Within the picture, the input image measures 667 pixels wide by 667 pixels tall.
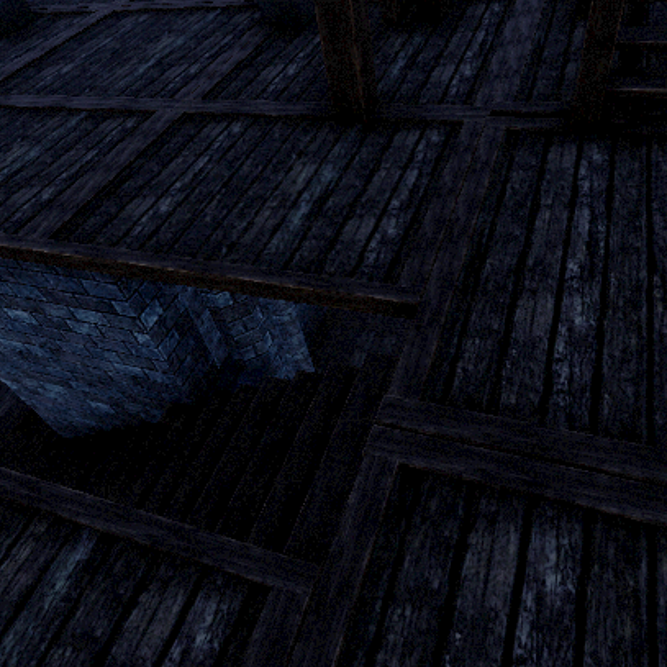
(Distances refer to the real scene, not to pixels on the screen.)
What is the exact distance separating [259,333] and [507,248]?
2756 millimetres

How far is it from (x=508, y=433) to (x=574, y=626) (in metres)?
0.79

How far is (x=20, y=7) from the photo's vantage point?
813cm

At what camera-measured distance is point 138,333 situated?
454 centimetres

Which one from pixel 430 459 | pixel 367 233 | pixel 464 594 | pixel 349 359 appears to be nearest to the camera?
pixel 464 594

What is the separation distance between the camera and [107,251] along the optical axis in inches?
149

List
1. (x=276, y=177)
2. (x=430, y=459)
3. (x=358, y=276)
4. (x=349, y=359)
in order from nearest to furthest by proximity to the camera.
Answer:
(x=430, y=459) < (x=358, y=276) < (x=276, y=177) < (x=349, y=359)

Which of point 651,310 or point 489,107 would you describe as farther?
point 489,107

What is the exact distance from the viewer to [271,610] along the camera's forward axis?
1970 mm

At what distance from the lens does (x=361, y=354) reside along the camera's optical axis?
15.9 m

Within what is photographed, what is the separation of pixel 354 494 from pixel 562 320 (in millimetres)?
1442

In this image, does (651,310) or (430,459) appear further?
(651,310)

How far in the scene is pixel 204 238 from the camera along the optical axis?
3.77 meters

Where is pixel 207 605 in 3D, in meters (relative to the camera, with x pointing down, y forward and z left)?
(1.07, 2.06, 0.49)

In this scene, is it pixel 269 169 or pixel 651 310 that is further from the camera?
pixel 269 169

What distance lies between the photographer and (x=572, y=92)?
4.33m

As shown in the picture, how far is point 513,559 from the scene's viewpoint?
1.96m

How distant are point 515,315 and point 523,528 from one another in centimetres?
118

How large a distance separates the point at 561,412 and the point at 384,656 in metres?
1.29

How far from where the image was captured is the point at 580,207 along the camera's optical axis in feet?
10.9

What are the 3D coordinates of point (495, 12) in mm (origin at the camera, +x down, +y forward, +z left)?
(-3527, 5799, -1805)

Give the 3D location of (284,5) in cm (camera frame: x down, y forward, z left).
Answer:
(-381, 630, 55)

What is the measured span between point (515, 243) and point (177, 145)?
3.18 m
